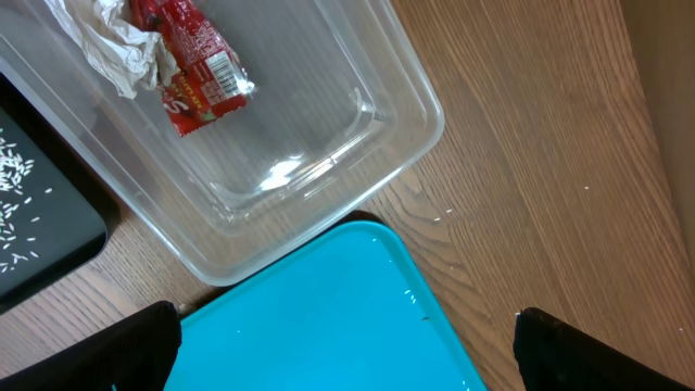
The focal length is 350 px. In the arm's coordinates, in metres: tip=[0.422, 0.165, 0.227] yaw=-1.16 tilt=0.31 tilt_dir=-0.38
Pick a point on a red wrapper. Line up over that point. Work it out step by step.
Red wrapper: at (206, 91)
Going straight down, the gripper lands at: (291, 173)
Error right in the image ≈ -0.061 m
Error up in the image ≈ 0.068 m
Image right, in the arm's axes = (cos(yaw), sin(yaw)) = (cos(-1.16), sin(-1.16)) = (0.399, -0.917)
Image up, in the arm's axes = (-sin(yaw), cos(yaw)) = (0.917, 0.399)
Move = error right × image right + error up × image up = -0.061 × (0.399, -0.917) + 0.068 × (0.917, 0.399) = (0.038, 0.083) m
New position = tip + move = (0.422, 0.165) + (0.038, 0.083) = (0.460, 0.248) m
Length of the move = √(0.038² + 0.083²) = 0.091 m
Lined up to begin with (within 0.02 m)? 0.091 ≥ 0.02, so no
